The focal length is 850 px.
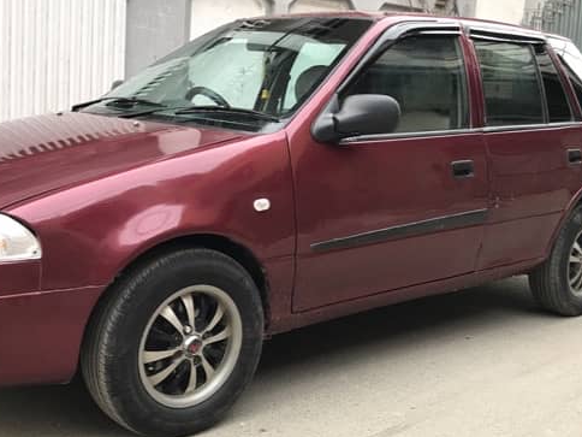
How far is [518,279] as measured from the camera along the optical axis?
6551mm

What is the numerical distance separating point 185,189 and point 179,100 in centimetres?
102

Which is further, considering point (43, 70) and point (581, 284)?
point (43, 70)

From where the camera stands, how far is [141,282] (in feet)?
10.5

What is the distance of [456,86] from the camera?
454cm

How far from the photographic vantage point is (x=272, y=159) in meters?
3.63

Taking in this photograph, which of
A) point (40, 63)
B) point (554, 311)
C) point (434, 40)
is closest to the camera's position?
point (434, 40)

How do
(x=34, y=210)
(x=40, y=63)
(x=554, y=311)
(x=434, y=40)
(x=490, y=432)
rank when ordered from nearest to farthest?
(x=34, y=210), (x=490, y=432), (x=434, y=40), (x=554, y=311), (x=40, y=63)

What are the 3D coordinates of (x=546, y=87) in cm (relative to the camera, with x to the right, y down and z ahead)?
(157, -80, 520)

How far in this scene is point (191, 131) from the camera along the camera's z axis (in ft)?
12.3

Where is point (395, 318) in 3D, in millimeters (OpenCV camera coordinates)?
(652, 626, 5334)

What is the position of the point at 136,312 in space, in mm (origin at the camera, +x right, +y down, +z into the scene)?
(-579, 352, 3189)

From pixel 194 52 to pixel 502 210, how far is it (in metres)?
1.91

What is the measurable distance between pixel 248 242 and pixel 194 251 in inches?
10.4

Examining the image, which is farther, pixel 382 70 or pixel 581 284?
pixel 581 284

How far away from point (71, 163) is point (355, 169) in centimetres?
130

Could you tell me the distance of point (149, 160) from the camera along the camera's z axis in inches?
132

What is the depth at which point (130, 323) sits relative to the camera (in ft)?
10.4

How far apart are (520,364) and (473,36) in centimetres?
183

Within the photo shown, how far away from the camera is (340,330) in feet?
16.6

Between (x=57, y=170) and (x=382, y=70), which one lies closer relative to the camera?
(x=57, y=170)

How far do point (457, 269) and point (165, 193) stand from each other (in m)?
1.93

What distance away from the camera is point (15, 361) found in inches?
120
